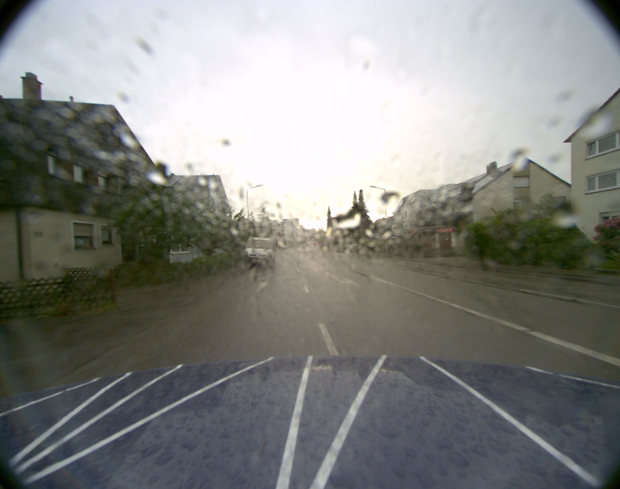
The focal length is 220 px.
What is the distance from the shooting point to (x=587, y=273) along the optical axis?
30.5ft

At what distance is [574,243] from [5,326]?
19.8m

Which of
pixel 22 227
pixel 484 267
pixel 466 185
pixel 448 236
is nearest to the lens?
pixel 22 227

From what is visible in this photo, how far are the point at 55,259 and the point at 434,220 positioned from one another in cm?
3860

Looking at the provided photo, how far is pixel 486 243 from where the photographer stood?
13.4 m

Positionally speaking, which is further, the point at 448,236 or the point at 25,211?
the point at 448,236

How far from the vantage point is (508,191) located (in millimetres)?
25346

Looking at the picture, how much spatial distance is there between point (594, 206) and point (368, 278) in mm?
20340

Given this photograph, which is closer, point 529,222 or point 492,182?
point 529,222

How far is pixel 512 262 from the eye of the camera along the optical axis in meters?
12.1

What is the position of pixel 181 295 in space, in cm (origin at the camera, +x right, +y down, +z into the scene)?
(-437, 165, 734)

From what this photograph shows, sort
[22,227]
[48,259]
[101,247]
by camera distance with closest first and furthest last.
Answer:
[22,227], [48,259], [101,247]

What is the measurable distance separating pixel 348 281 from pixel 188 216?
9.65 metres

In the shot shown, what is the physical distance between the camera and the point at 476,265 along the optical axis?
45.2 feet

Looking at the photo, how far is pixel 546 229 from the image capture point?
34.3 feet

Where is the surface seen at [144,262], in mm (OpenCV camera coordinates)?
(-9278, 870, 12142)

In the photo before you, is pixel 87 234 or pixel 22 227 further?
pixel 87 234

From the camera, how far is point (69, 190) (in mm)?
9238

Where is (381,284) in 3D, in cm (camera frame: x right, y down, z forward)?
(279, 152, 870)

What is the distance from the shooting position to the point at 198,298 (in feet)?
22.9

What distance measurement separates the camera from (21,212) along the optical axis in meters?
7.84

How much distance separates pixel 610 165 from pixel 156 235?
96.8 feet

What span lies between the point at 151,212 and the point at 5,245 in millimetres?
4530
